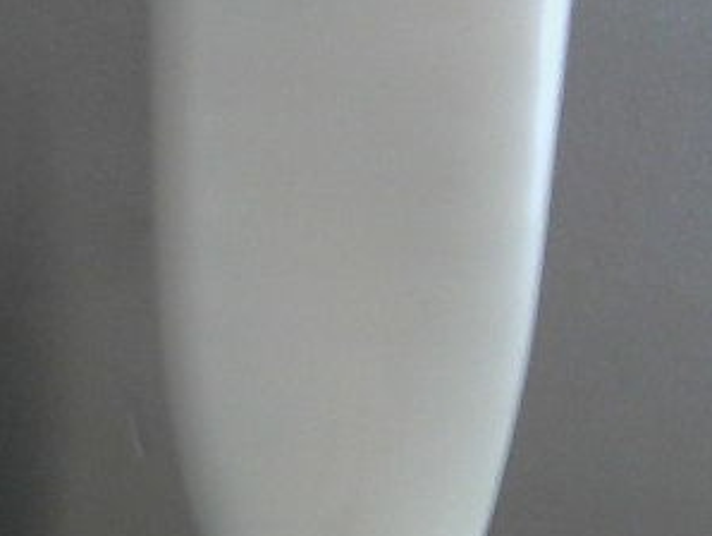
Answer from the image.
> In the actual world, the surface at (108, 518) is how far from the surface at (58, 458)?
1.0 inches
> How far off is the surface at (123, 439) from the surface at (610, 218)?
6.9 inches
> Ranking the surface at (125, 410) and the surface at (388, 419) by distance from the camera, which comes out farther?
the surface at (125, 410)
> Is the surface at (610, 218) farther from the camera than the surface at (94, 104)?
yes
> So how far away from us is the surface at (108, 518) in this picture?
13.5 inches
> how far away is the surface at (58, 458) from the camera in this shot
13.3 inches
> How far into the scene is the surface at (123, 439), counting from the camera?
13.5 inches
